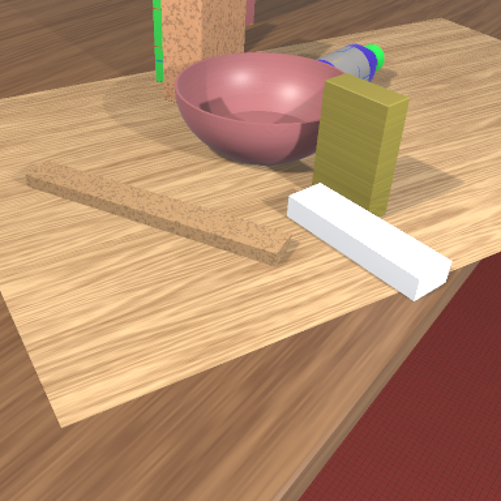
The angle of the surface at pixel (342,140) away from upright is 0°.
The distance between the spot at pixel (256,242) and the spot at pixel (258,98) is 9.3 inches.
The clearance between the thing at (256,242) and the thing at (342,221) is 1.0 inches.
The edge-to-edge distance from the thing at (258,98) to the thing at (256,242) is 2.7 inches.
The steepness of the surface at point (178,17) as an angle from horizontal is 90°.
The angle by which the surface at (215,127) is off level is 81°.
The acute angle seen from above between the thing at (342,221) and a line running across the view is 50°.
